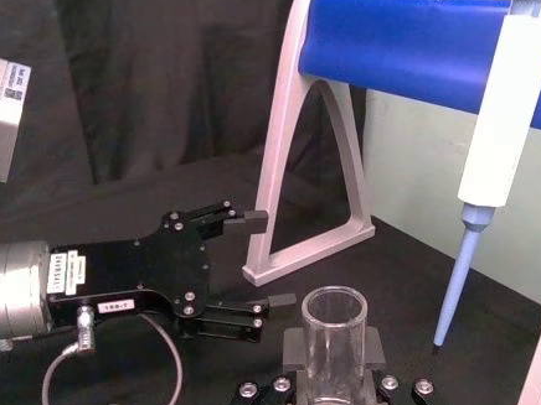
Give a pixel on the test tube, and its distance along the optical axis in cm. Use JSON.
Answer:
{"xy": [335, 331], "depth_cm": 12.7}

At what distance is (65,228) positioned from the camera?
63.4 cm

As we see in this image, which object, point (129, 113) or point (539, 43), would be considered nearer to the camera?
point (539, 43)

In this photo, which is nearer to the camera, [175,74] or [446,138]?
[175,74]

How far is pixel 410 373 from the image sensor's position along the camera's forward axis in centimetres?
39.4

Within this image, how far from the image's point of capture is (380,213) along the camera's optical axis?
3.502ft

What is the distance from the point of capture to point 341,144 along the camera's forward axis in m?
0.518

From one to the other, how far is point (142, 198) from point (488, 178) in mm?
528

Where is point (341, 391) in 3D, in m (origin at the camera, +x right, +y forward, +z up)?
(0.020, 0.134, -0.052)

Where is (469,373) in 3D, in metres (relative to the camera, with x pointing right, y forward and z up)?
(0.162, 0.391, -0.139)

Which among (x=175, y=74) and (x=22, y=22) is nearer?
(x=22, y=22)

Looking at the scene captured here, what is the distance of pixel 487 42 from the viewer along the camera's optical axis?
0.942 ft

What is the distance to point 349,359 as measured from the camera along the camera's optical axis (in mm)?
131

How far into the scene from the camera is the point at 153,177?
0.758m

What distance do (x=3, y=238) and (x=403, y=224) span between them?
0.725m

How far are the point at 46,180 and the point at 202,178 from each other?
21.9cm

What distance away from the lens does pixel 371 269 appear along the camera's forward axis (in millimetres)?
523

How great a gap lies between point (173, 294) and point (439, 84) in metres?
0.220
